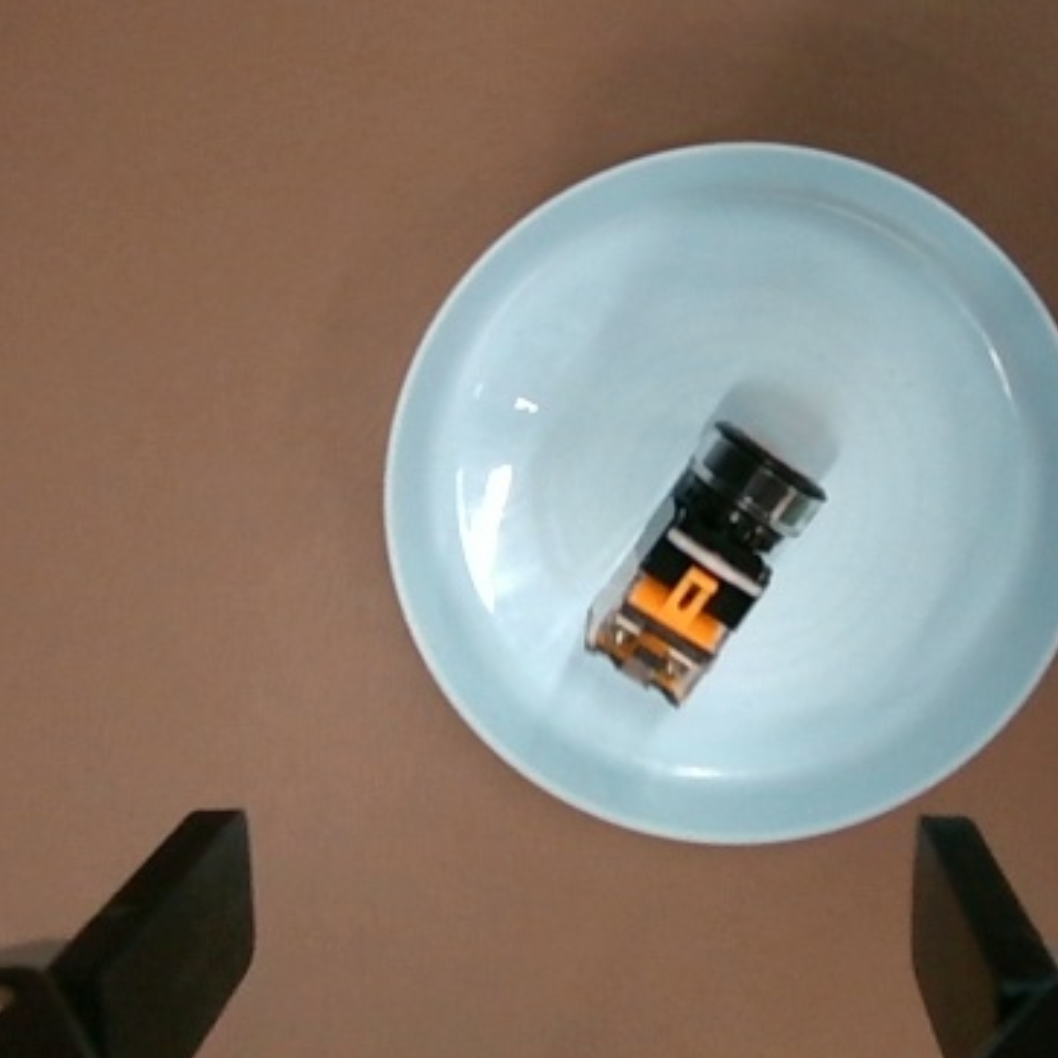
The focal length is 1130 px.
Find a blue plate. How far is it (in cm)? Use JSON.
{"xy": [937, 295], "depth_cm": 29.4}
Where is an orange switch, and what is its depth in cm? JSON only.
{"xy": [707, 562], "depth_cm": 27.4}
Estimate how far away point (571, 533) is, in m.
0.307
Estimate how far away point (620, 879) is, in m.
0.329
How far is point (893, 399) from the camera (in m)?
0.301
